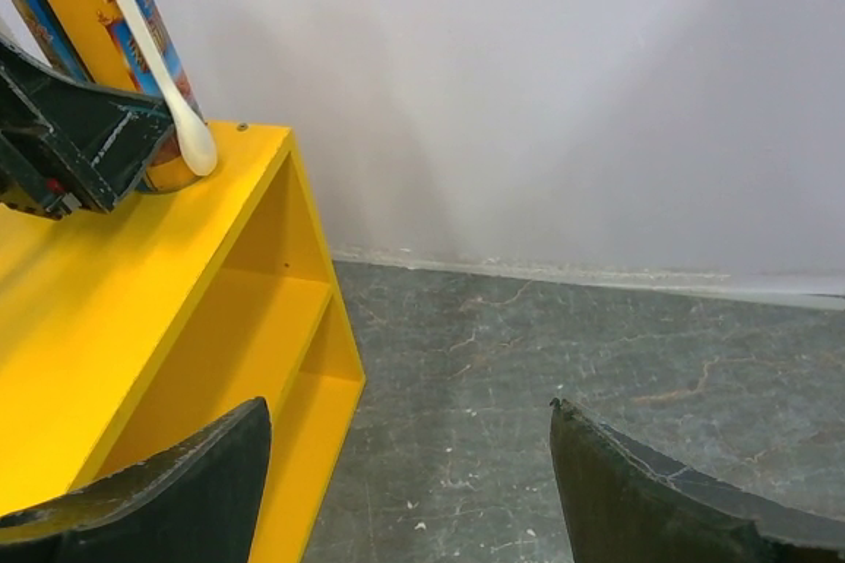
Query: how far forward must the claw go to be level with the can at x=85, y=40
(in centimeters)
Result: 23.2 centimeters from the fingertips.
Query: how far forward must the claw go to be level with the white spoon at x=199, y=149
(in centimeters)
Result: 24.4 centimeters from the fingertips.
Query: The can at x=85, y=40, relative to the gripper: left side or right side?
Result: The can at x=85, y=40? left.
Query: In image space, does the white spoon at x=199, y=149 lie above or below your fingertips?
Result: In the picture, the white spoon at x=199, y=149 is above the fingertips.
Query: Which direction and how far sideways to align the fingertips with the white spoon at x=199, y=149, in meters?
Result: I'd say 0.133 meters to the left.
